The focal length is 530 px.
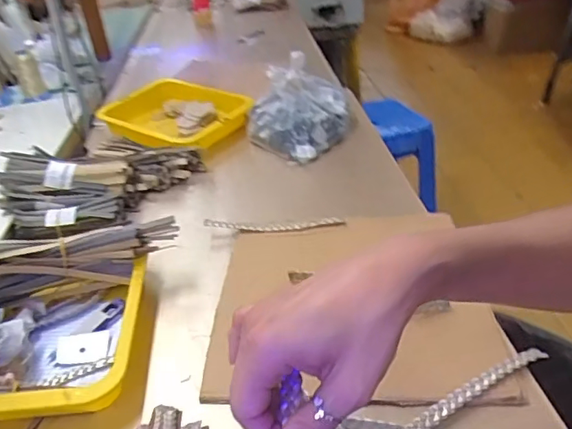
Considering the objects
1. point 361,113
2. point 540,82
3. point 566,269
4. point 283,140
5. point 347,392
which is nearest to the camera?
point 347,392

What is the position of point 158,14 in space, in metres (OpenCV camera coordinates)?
(-0.461, -0.713, 1.933)

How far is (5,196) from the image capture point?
0.689m

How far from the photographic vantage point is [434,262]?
277 mm

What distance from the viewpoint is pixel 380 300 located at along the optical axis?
26.4 centimetres

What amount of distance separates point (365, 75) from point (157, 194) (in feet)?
7.462

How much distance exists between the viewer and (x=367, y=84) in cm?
289.1

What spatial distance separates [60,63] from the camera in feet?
3.952

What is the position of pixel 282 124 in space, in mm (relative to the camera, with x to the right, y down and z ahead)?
(-8, -134, 825)

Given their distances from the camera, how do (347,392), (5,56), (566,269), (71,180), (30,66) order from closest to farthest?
1. (347,392)
2. (566,269)
3. (71,180)
4. (30,66)
5. (5,56)

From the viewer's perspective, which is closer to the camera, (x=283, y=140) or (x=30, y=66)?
(x=283, y=140)

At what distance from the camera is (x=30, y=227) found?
0.664 metres

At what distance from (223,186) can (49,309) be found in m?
0.315

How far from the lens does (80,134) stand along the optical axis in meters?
0.949

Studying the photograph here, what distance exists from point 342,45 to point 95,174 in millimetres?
2073

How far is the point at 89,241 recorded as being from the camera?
553 mm

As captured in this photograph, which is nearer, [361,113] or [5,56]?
[361,113]

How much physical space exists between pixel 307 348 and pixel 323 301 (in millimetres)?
25

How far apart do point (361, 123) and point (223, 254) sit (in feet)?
1.237

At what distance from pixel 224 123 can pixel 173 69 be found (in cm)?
57.1

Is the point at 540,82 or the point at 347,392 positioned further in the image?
the point at 540,82

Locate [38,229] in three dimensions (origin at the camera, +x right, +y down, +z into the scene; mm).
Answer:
(-325, 20, 667)

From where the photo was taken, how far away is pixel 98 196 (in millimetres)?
712
